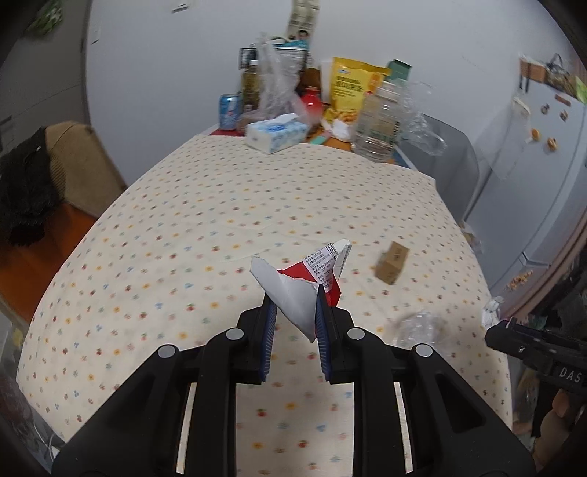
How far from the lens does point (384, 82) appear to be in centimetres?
45.2

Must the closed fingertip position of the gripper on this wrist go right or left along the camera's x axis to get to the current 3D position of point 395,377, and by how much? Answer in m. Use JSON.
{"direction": "right", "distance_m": 0.035}

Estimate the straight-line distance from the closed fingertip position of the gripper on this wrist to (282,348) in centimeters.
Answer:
9.8

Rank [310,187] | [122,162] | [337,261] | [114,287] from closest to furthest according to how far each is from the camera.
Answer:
[337,261], [114,287], [310,187], [122,162]

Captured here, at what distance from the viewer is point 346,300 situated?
24.4cm

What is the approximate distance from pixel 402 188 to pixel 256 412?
0.510 m

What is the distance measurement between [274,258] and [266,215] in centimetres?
8.5

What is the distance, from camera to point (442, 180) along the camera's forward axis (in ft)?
2.917

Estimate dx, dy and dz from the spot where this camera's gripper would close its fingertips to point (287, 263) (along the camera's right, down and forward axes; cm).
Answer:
(-0.7, -0.1, 14.3)

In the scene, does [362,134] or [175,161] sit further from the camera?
[362,134]

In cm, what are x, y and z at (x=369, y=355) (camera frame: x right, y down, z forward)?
(2.4, 3.9, 6.2)

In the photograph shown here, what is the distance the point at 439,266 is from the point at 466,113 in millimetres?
1030

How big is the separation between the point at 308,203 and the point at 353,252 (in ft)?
0.397

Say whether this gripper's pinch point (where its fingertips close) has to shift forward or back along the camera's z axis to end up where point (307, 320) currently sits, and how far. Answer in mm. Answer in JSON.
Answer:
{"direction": "back", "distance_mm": 19}

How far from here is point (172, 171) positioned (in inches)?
16.04

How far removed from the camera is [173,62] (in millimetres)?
761

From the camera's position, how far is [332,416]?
0.148 meters

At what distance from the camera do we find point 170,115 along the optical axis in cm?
95.9

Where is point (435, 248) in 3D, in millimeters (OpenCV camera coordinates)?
(244, 23, 332)

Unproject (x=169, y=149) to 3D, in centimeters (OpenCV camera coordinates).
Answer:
(-71.1, -49.3, 109.1)

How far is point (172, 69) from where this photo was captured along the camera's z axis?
2.586 ft

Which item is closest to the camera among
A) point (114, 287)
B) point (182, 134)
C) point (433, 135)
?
point (114, 287)

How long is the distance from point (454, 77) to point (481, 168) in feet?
1.806

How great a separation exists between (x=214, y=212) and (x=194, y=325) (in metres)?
0.180

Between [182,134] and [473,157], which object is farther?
[182,134]

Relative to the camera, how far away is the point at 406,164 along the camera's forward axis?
630mm

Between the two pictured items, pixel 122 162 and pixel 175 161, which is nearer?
pixel 175 161
